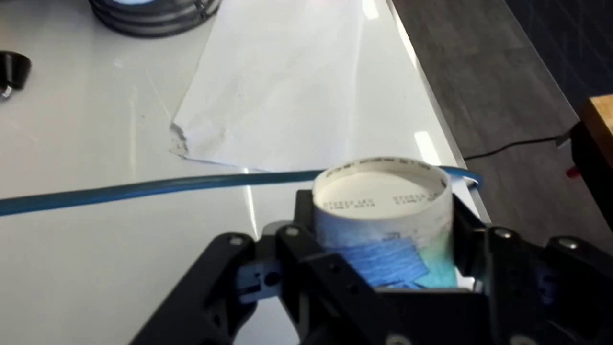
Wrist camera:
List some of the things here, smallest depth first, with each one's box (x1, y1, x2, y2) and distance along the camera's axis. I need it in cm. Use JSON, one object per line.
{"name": "blue hose", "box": [0, 166, 482, 216], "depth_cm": 17.4}
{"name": "black plastic knob", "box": [0, 51, 32, 98], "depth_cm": 36.5}
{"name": "white paper sheet", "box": [174, 0, 364, 171], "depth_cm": 39.4}

